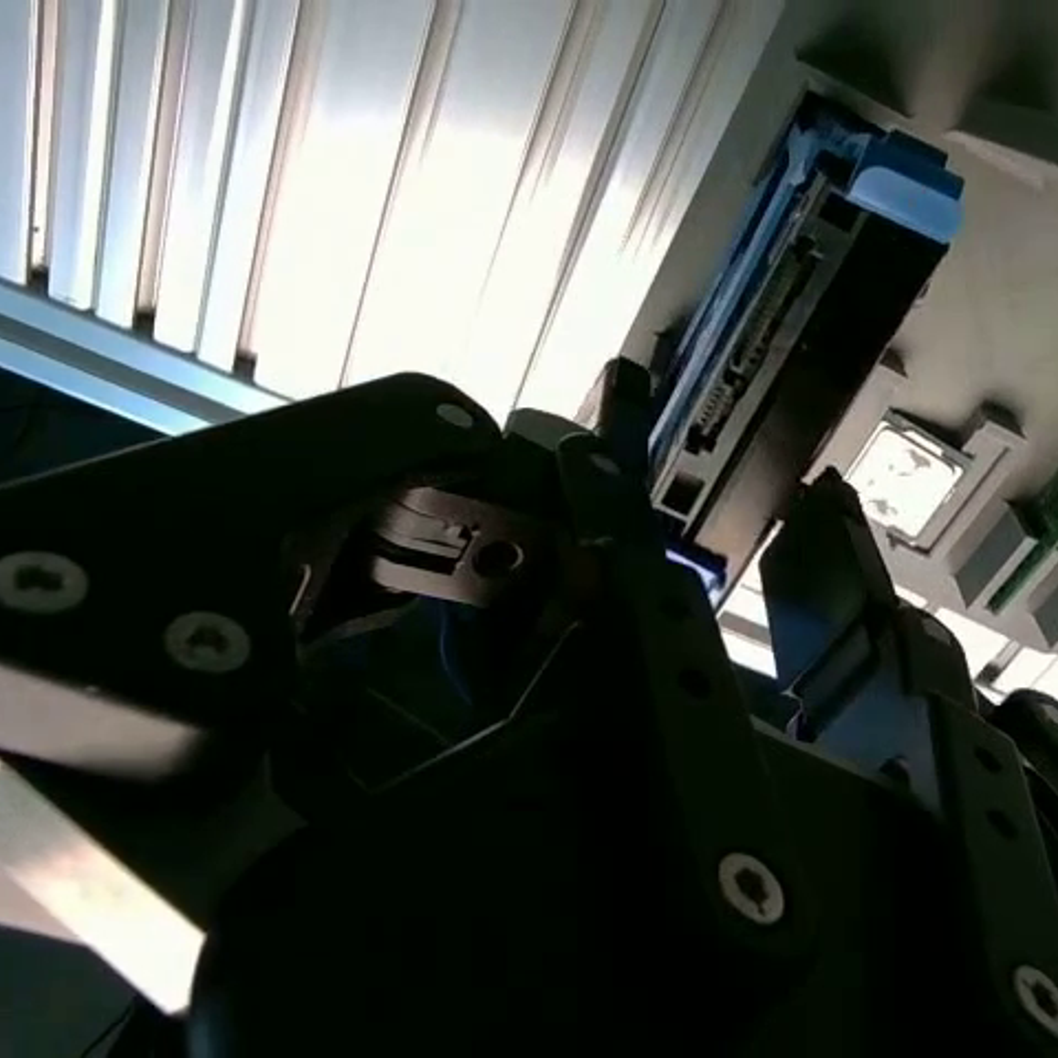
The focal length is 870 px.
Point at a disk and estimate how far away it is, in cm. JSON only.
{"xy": [814, 309], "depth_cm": 14.1}
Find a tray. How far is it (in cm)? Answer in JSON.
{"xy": [1045, 289], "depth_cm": 27.7}
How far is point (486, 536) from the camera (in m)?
0.110
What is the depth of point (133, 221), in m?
0.305
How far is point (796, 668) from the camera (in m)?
0.135
